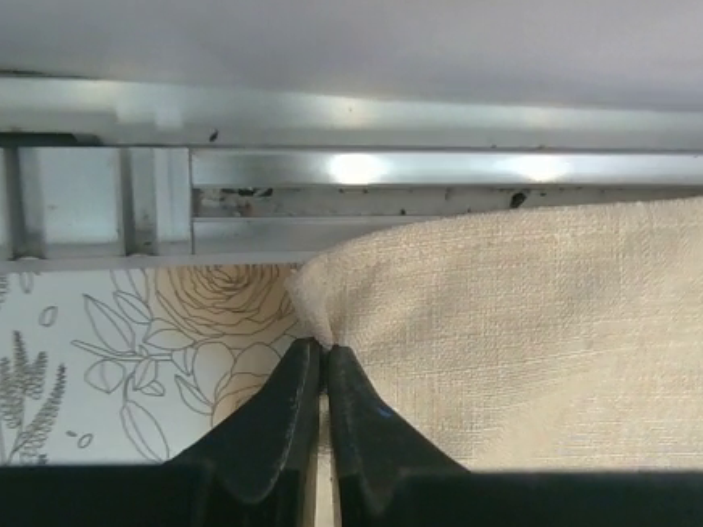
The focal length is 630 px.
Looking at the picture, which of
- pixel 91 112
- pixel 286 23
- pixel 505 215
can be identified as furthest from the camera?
pixel 91 112

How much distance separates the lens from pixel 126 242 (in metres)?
0.171

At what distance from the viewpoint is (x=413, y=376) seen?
0.166 meters

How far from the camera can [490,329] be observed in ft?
0.555

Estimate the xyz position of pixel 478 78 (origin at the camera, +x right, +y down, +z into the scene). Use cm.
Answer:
(3.6, -5.3, 18.3)

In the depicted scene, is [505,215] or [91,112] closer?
[505,215]

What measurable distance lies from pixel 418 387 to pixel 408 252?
1.41 inches

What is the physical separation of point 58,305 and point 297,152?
0.075 m

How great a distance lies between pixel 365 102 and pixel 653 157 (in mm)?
90

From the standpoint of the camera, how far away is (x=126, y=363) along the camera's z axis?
0.160 m

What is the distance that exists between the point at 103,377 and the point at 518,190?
0.130 m

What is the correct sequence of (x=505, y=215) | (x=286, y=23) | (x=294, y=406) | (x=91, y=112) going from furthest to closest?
(x=91, y=112) > (x=505, y=215) > (x=286, y=23) > (x=294, y=406)

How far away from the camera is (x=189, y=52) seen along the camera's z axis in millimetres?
166

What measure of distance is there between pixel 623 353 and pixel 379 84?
4.11 inches

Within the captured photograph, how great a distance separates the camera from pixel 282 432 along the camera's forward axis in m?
0.090

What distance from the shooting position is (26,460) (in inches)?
6.29

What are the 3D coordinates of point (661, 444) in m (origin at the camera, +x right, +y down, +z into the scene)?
(0.092, 0.053, 0.187)

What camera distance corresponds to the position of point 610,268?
17.4cm

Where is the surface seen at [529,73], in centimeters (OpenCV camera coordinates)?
(4.9, -5.2, 17.8)

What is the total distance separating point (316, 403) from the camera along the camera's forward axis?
10.3cm

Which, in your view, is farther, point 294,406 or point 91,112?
point 91,112

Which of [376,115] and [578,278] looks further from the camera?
[376,115]

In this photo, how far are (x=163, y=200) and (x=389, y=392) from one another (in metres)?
0.080
